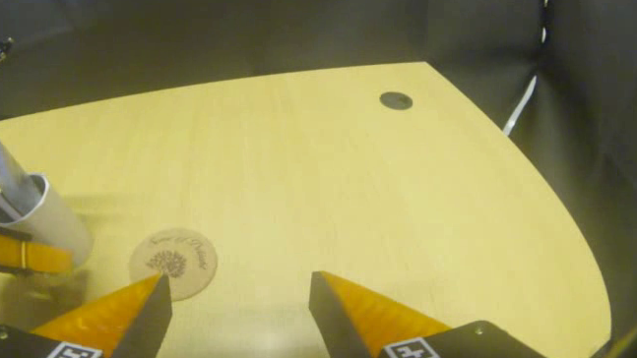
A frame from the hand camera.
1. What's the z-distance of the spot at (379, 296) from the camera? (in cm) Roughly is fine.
13 cm
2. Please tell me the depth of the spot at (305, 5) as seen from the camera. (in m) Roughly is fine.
0.47 m
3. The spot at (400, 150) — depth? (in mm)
425 mm
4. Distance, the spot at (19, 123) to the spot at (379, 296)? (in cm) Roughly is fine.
77 cm
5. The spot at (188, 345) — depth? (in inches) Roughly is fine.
9 in
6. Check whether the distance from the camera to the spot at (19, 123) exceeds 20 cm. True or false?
true
